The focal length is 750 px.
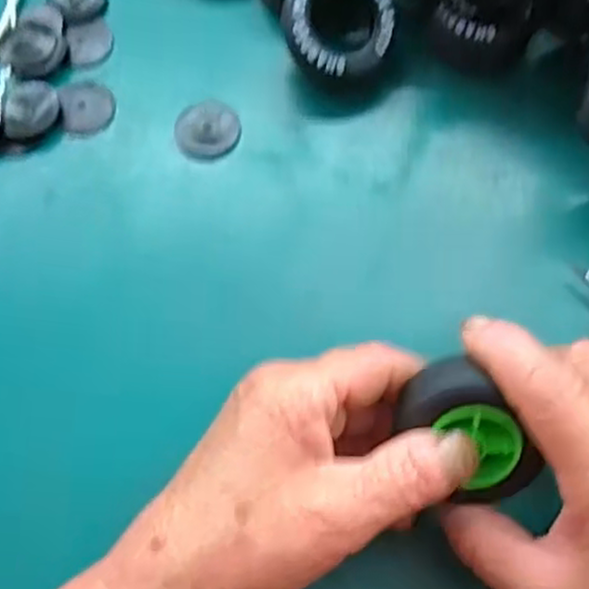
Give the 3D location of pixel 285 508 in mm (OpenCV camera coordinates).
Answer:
(-2, 60, 204)

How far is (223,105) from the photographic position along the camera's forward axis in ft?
1.152

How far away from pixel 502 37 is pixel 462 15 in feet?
0.092

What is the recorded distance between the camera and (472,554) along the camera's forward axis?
229 millimetres

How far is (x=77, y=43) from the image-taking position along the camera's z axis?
37.4 cm

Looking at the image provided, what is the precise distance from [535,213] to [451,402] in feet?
0.432

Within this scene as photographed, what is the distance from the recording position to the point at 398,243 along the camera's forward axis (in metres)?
0.326

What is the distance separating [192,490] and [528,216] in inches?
7.67

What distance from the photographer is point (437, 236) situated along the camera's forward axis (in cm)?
32.6

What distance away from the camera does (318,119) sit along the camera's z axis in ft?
1.156

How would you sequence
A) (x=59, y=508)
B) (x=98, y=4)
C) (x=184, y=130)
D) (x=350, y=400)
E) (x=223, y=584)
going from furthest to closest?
(x=98, y=4)
(x=184, y=130)
(x=59, y=508)
(x=350, y=400)
(x=223, y=584)

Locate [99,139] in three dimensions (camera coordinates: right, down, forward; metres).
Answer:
(-0.087, -0.068, 0.356)

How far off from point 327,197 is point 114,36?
13.5 centimetres

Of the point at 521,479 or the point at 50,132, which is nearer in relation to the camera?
the point at 521,479

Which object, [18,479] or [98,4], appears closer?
[18,479]

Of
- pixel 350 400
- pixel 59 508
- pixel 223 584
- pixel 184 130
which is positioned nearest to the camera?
pixel 223 584

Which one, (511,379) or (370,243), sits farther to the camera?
(370,243)

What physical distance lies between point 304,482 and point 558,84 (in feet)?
0.799

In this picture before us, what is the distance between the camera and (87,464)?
0.306 metres

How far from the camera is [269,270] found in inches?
12.68

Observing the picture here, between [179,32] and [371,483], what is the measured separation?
26.0 cm

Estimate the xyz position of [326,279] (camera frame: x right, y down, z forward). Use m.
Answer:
(0.014, -0.006, 0.321)

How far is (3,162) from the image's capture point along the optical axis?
0.353 metres
